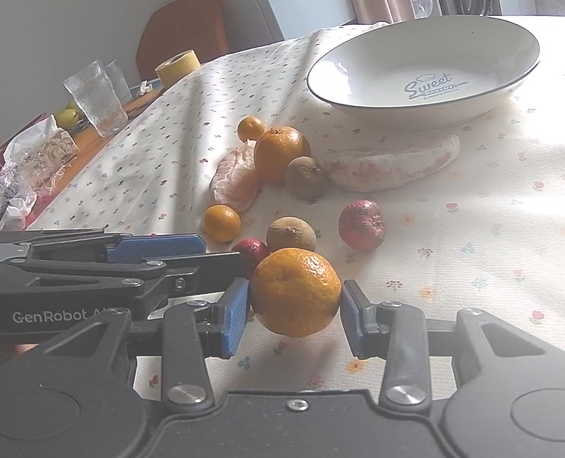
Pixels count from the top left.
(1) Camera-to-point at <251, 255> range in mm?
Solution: Looks like 198 millimetres.
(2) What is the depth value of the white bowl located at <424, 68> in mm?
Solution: I'd say 313 millimetres.
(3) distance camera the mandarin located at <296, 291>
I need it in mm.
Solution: About 129 millimetres.
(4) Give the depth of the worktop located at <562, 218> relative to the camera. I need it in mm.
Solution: 153 millimetres or so.
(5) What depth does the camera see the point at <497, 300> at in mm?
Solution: Its depth is about 143 millimetres.
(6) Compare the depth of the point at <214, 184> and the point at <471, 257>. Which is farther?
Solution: the point at <214, 184>
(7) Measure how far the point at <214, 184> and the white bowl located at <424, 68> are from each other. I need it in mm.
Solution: Roughly 225 millimetres in a straight line.
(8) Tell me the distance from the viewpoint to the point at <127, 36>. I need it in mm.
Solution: Somewhere near 1205 millimetres.
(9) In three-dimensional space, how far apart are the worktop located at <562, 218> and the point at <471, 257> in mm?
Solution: Looks like 56 millimetres.
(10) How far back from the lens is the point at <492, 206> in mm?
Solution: 178 millimetres, roughly.
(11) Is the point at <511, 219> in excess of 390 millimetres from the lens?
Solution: no
